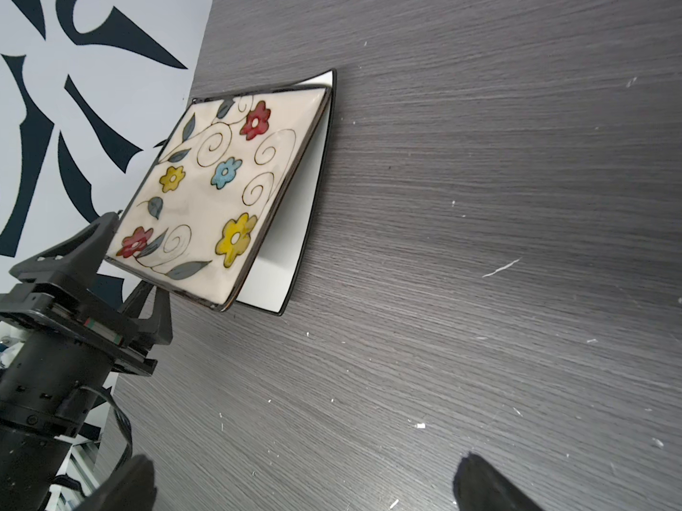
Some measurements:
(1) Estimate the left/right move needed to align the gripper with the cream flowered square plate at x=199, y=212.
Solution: 10.3 cm to the left.
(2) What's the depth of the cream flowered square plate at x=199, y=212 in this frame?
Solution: 31.7 cm.
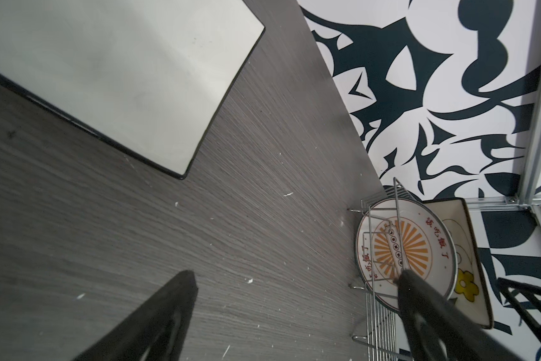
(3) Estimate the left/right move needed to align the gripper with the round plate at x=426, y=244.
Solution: 24.8 cm to the right.
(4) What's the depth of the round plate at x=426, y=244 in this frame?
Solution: 39.1 cm.
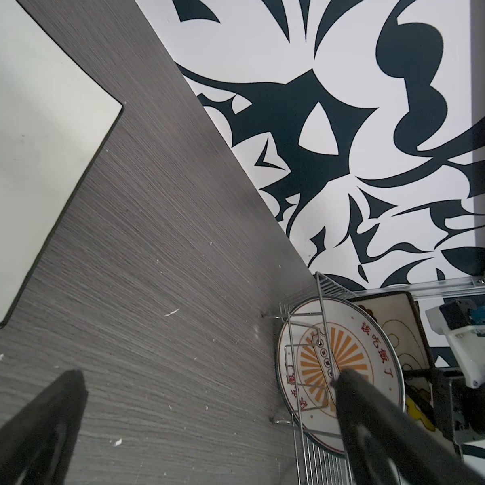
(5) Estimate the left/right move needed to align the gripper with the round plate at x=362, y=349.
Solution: 22.2 cm to the right.
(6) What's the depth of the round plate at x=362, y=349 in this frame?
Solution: 38.1 cm.
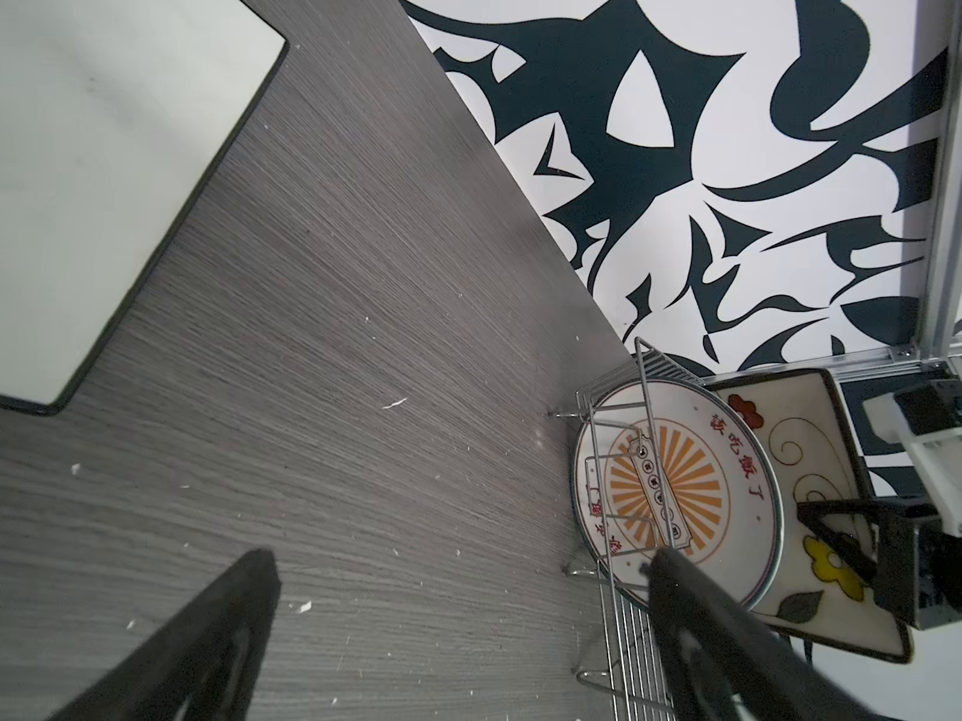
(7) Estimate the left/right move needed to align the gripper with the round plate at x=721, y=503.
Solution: 22.5 cm to the right.
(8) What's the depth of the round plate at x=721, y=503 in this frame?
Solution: 34.0 cm.
